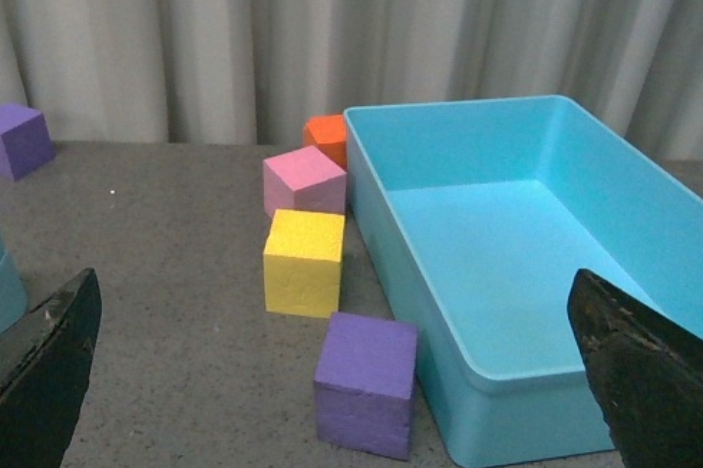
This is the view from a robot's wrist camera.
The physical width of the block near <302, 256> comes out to 2 inches.
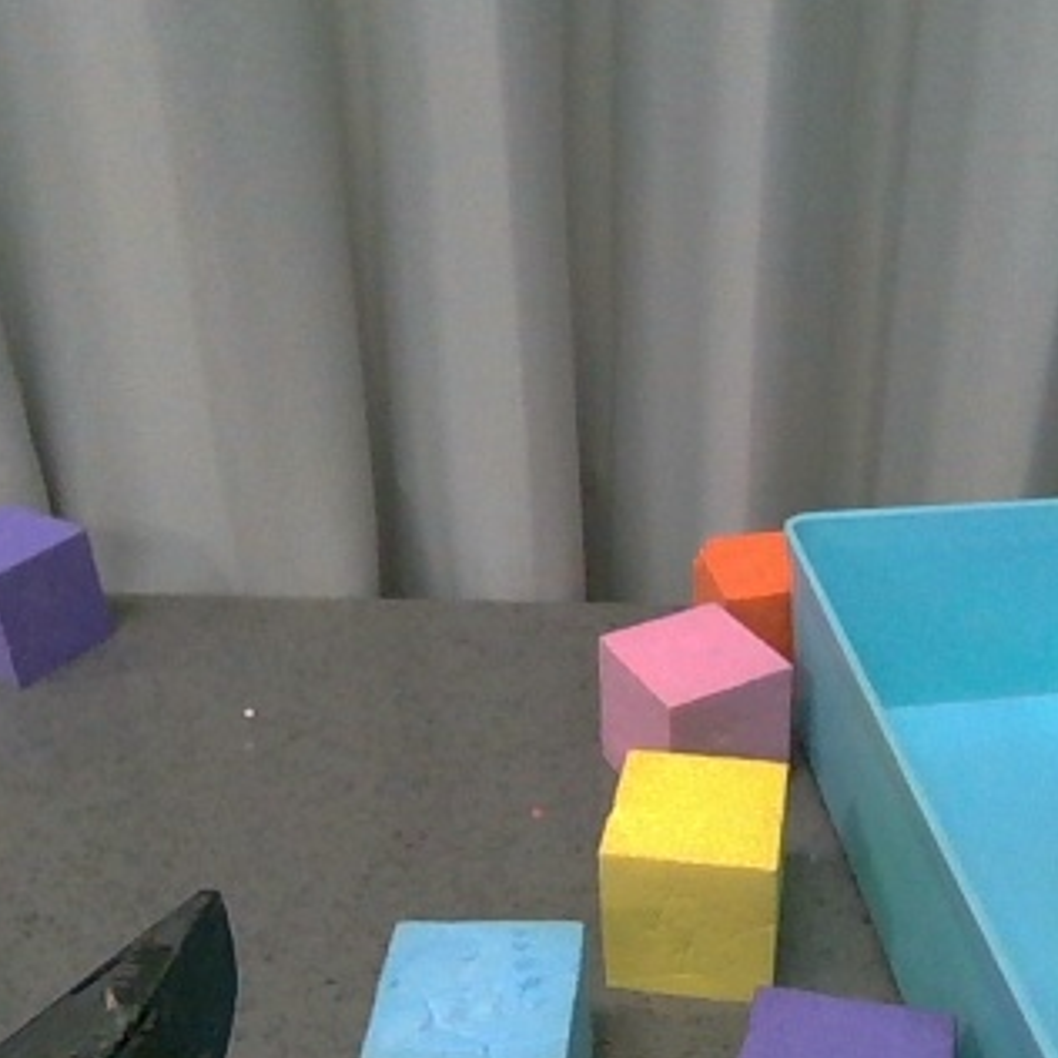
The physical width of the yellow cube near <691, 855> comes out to 2 inches.
